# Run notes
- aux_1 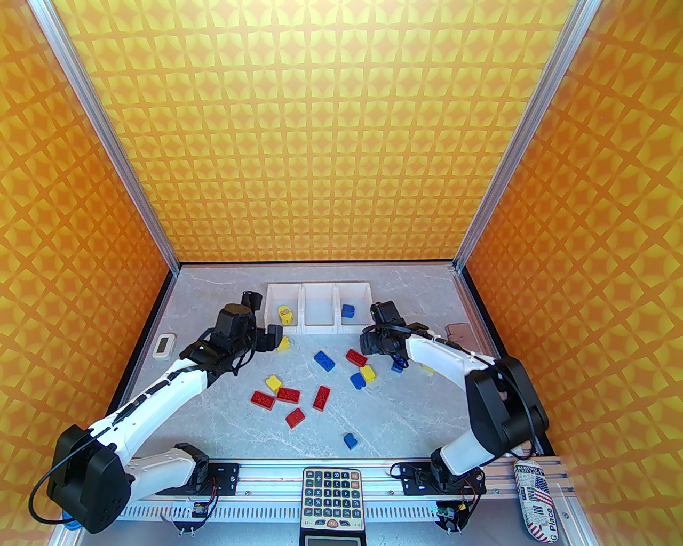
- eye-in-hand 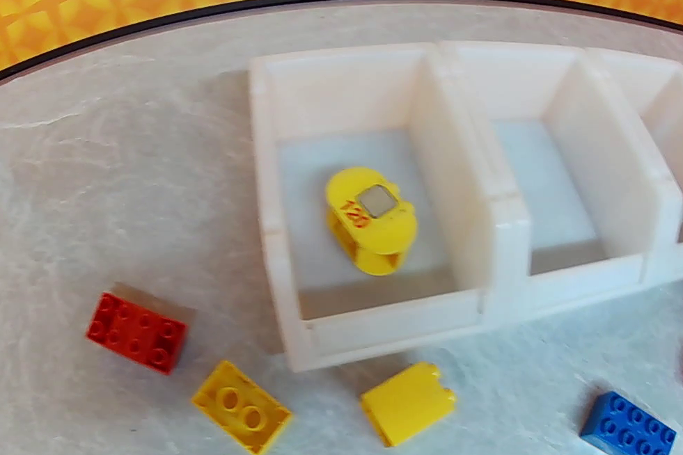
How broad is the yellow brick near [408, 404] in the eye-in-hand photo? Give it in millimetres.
42 millimeters
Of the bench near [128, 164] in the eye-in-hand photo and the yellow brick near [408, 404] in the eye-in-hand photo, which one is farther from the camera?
the bench
